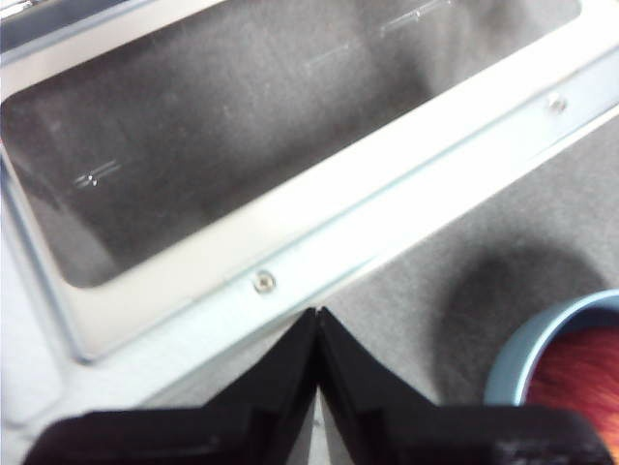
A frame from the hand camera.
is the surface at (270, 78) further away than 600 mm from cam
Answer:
no
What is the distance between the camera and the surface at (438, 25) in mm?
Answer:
262 mm
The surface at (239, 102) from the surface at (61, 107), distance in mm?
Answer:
89 mm
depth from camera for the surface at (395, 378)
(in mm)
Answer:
89 mm
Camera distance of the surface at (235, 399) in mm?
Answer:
81 mm
